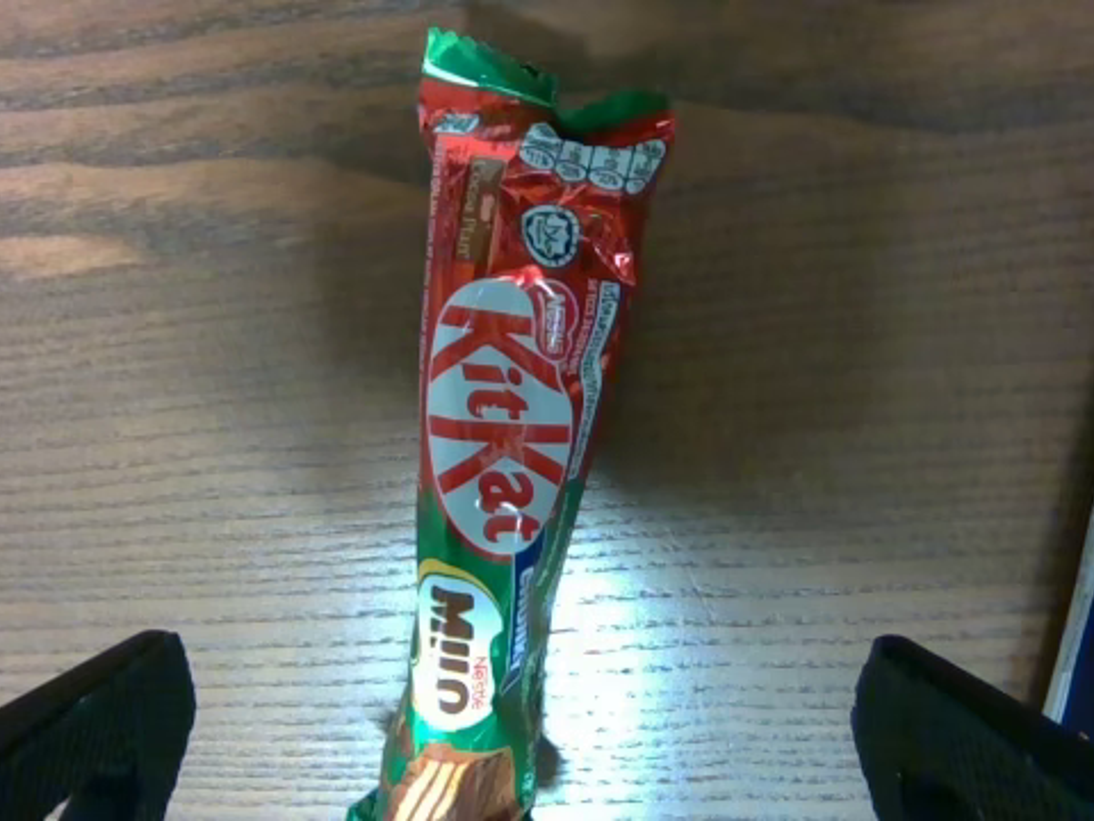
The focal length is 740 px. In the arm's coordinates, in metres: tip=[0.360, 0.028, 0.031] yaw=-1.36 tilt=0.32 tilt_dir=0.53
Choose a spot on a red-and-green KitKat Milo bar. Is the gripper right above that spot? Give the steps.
Red-and-green KitKat Milo bar: pixel (543, 179)
Going straight down, the gripper lands at: (522, 616)
Error right in the picture ~ 0.002 m
Error up in the picture ~ 0.064 m
Picture right, in the arm's axes = (cos(yaw), sin(yaw)) = (cos(-1.36), sin(-1.36)) = (0.209, -0.978)
Picture up, in the arm's axes = (-sin(yaw), cos(yaw)) = (0.978, 0.209)
Move = error right * picture right + error up * picture up = 0.002 * (0.209, -0.978) + 0.064 * (0.978, 0.209) = (0.063, 0.011) m
Goal = tip + move = (0.360, 0.028) + (0.063, 0.011) = (0.423, 0.039) m
Length of the move = sqrt(0.063**2 + 0.011**2) = 0.064 m
Lined up (within 0.02 m)? 0.064 >= 0.02, so no
